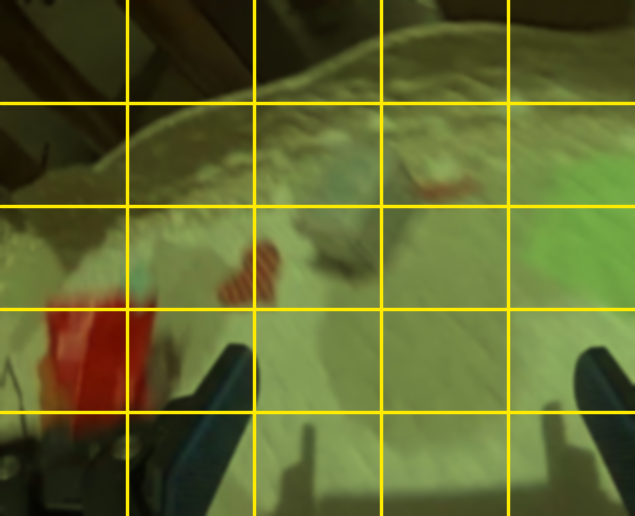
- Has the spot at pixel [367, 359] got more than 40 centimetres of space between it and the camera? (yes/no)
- No
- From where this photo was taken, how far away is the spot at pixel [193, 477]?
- The camera depth at the spot at pixel [193, 477] is 8.1 centimetres.
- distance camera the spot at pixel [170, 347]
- The image puts the spot at pixel [170, 347] at a depth of 25.9 centimetres.
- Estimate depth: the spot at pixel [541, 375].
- The distance between the lens and the spot at pixel [541, 375] is 15.1 centimetres.
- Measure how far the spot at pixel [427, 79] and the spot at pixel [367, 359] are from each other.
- Between the spot at pixel [427, 79] and the spot at pixel [367, 359], the distance is 13.9 centimetres.
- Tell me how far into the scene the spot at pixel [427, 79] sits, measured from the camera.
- The range from the camera to the spot at pixel [427, 79] is 22.0 centimetres.
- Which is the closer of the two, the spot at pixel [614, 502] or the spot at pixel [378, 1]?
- Between the spot at pixel [378, 1] and the spot at pixel [614, 502], the nearer to the camera turns out to be the spot at pixel [614, 502].
